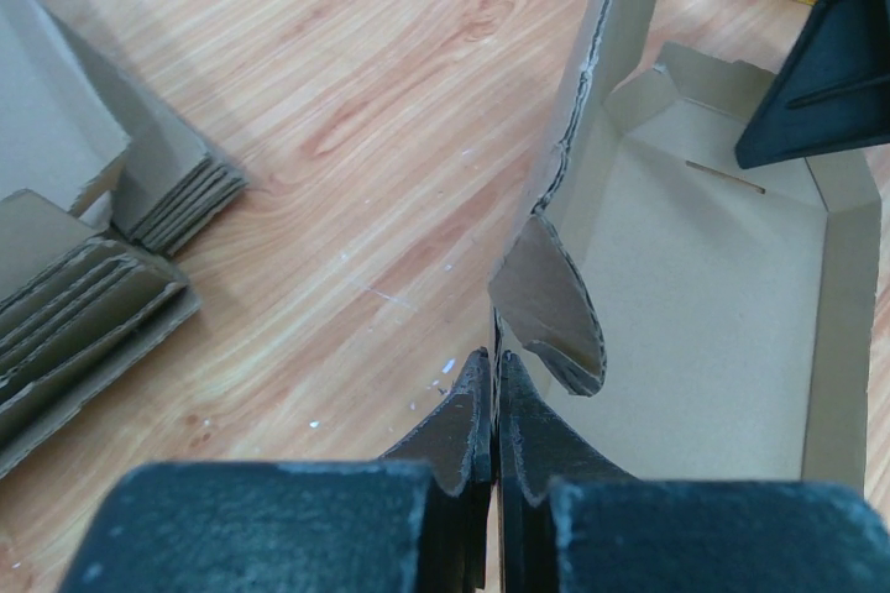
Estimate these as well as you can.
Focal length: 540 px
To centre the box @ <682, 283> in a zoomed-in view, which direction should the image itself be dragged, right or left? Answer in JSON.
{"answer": "left"}
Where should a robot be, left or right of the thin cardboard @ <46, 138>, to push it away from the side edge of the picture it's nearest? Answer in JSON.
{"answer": "left"}
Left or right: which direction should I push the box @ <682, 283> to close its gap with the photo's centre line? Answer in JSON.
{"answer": "left"}
